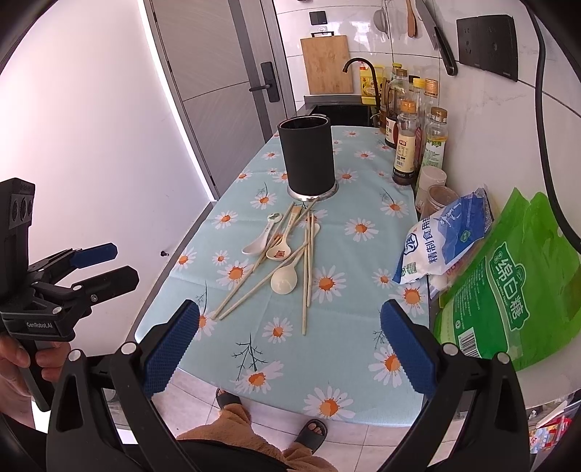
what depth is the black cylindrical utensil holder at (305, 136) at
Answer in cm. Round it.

38 cm

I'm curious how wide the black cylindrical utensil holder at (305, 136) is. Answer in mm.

101 mm

